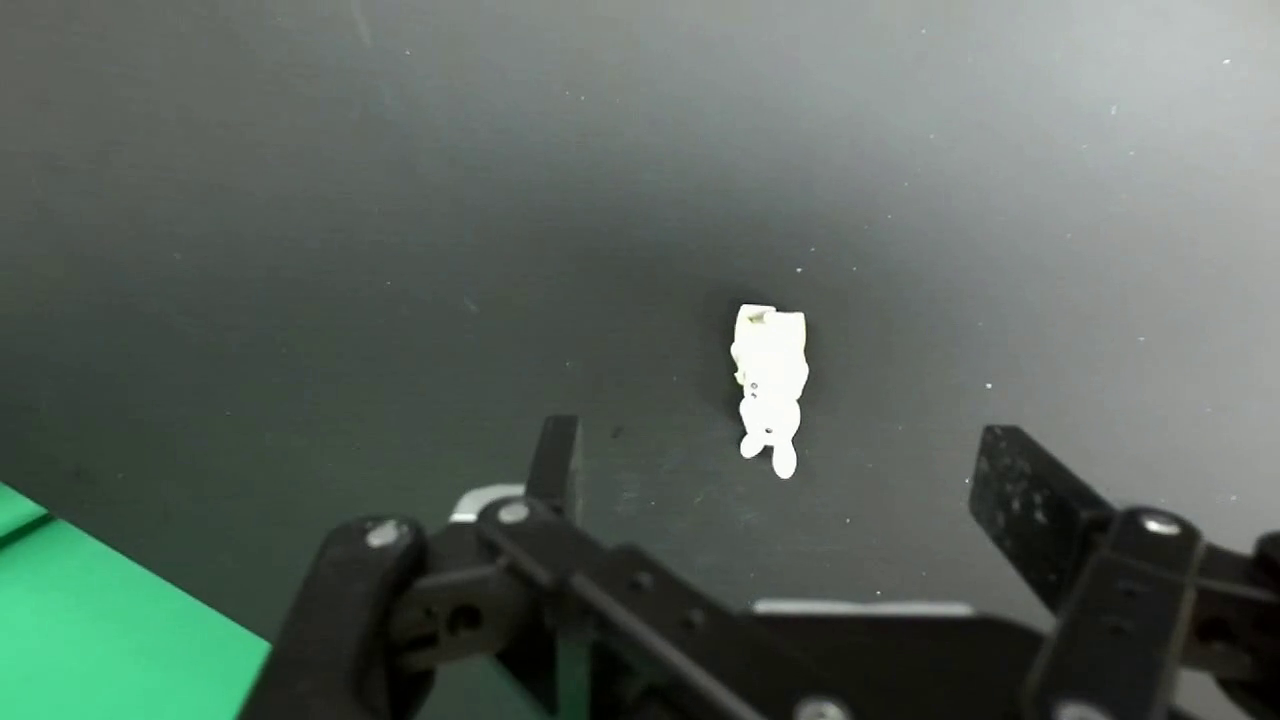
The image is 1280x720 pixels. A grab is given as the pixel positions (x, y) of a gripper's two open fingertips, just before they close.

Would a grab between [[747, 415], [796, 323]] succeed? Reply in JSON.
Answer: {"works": false, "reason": "too_narrow"}

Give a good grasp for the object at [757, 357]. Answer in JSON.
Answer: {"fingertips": [[720, 385], [820, 386]]}

